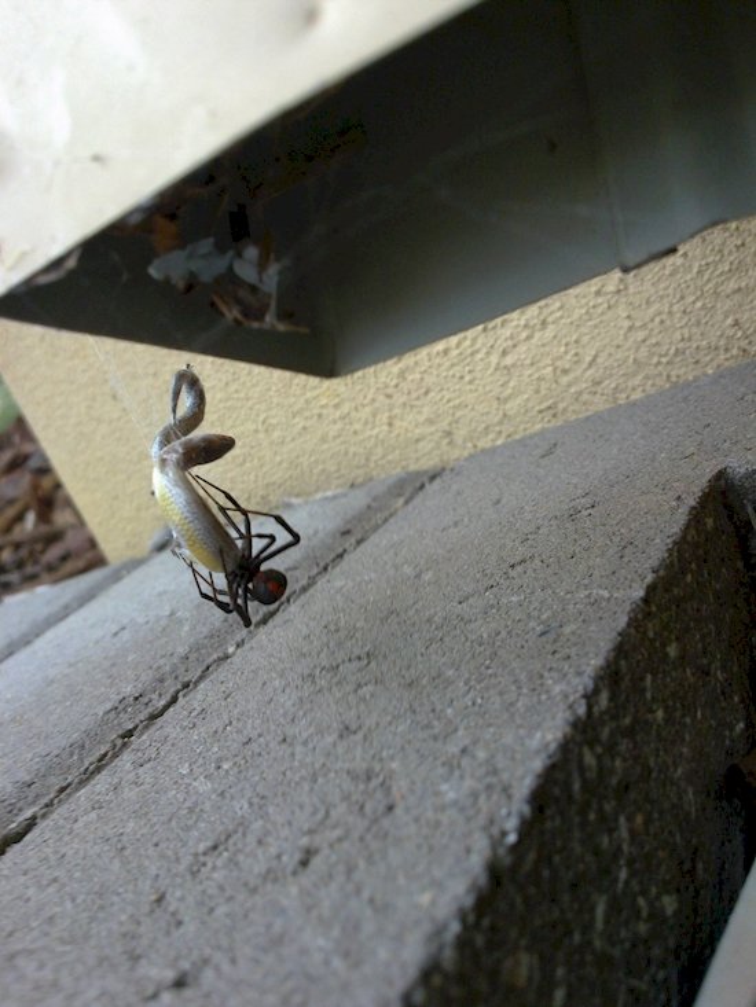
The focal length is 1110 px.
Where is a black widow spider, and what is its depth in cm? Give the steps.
Location: (246, 562)
Endpoints: (230, 493), (250, 624)
Span in pixels = √((250 − 230)² + (624 − 493)²) = 133 px
Physical span ≈ 3.4 cm
Depth = focal length × physical span ÷ span in pixels = 1110 × 3.4 ÷ 133 = 28.4 cm
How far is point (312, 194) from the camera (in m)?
0.302
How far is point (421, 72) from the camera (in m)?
0.275
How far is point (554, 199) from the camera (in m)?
0.307
